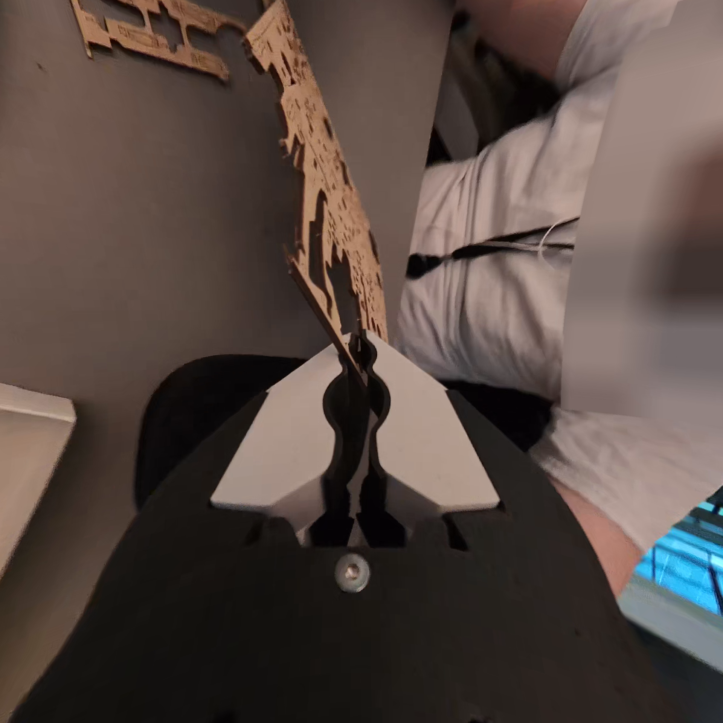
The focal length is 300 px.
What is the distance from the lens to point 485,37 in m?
0.351

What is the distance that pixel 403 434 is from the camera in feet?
0.264

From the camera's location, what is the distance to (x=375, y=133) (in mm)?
259

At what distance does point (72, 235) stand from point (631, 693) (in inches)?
8.81

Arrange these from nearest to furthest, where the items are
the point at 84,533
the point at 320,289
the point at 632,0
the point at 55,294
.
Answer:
the point at 320,289, the point at 55,294, the point at 84,533, the point at 632,0

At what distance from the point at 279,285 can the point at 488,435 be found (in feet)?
0.604

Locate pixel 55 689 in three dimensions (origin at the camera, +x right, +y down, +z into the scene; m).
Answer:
(-0.043, 0.045, 0.042)

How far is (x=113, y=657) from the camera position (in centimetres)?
4.2

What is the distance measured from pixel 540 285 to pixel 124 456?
39.3 cm

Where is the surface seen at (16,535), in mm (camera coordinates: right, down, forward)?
(-139, 70, 122)

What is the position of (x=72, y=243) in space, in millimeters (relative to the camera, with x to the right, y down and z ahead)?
(-135, -55, 142)

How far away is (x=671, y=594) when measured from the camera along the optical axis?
6.056ft

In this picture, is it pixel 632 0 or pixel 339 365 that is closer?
pixel 339 365

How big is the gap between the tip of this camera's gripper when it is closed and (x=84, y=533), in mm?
186

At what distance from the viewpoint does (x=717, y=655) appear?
152.4cm

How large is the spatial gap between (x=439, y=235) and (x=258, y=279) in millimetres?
275

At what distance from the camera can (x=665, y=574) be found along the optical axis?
2.973 m

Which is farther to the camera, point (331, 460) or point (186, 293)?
point (186, 293)

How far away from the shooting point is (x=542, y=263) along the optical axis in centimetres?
33.4

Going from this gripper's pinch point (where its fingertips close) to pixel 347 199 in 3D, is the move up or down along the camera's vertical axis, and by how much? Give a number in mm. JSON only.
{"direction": "up", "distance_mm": 67}

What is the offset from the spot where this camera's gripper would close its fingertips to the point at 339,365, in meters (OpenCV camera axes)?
(-0.007, 0.016, -0.044)

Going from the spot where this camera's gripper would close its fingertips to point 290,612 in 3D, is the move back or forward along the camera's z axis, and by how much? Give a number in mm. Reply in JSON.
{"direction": "back", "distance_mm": 107}

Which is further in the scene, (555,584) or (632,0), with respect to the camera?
(632,0)

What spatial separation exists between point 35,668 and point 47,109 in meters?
0.275

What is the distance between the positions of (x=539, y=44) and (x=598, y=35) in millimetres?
55

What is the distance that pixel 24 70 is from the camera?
0.123 metres

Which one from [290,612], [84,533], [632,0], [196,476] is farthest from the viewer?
[632,0]
